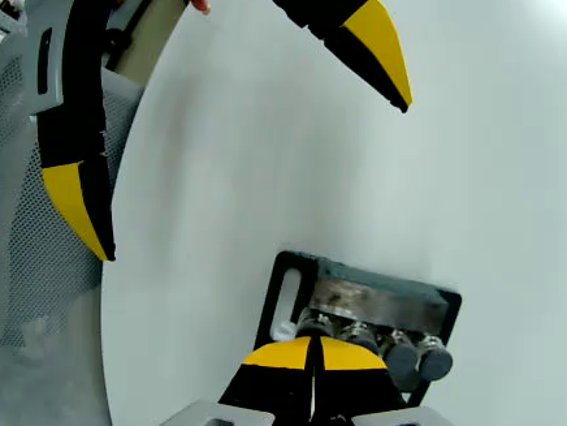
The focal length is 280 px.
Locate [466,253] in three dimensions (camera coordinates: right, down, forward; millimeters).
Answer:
(133, 31, 169)

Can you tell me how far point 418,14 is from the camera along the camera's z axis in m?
0.182

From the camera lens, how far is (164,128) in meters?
0.212

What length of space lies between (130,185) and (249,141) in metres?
0.113

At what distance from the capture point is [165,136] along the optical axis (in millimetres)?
211

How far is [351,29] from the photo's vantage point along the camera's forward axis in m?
0.083

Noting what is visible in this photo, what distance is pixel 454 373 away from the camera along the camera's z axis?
164mm

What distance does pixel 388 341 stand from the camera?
12.8cm

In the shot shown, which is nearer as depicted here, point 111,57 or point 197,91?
point 197,91

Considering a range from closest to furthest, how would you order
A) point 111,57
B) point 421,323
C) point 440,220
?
point 421,323
point 440,220
point 111,57

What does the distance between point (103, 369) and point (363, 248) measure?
1.034 feet

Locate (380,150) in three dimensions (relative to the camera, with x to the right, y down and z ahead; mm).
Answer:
(68, -44, 183)

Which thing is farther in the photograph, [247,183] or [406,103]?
[247,183]

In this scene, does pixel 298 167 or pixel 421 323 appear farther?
pixel 298 167

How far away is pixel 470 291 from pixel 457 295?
0.016 metres

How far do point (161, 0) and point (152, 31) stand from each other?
27.9 cm

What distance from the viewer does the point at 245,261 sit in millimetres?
195

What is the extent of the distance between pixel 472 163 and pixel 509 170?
38 mm

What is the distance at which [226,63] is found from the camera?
0.206 metres

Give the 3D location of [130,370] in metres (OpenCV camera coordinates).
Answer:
(-0.153, 0.153, 0.209)

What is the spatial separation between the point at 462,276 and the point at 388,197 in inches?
3.29

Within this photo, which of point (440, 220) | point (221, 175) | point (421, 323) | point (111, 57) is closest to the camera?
point (421, 323)

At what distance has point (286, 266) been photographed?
18.5 centimetres
